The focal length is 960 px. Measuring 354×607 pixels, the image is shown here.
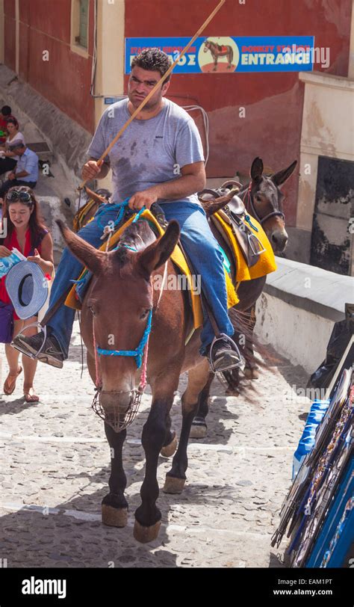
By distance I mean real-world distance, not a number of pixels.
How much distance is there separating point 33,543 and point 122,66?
13.3 metres

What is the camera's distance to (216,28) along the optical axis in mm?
18328

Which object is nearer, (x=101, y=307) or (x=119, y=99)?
(x=101, y=307)

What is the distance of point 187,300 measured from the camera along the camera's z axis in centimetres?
653

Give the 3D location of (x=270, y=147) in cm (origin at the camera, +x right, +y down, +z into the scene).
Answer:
(187, -311, 1930)

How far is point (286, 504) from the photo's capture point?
6.04 m

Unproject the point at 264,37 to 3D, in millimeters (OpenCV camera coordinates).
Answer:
(1688, -5107, 18562)

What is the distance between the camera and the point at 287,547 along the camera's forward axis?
6.02 m

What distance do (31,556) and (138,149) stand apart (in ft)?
9.13

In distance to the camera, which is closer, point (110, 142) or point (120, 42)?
point (110, 142)

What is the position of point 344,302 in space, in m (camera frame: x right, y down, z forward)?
(1.67, -0.01, 9.61)

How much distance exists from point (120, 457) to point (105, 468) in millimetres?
1073

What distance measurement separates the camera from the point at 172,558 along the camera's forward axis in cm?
606

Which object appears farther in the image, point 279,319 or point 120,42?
point 120,42

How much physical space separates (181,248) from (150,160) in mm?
650

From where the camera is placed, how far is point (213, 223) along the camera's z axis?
27.1 ft

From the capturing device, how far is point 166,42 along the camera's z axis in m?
18.0

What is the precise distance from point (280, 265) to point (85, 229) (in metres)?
5.79

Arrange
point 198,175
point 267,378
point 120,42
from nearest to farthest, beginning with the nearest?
point 198,175 < point 267,378 < point 120,42

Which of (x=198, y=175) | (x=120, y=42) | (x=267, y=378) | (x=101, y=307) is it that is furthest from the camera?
(x=120, y=42)

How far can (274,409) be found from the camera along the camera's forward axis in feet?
30.8

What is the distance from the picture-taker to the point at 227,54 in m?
18.6

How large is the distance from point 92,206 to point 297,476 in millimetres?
4238
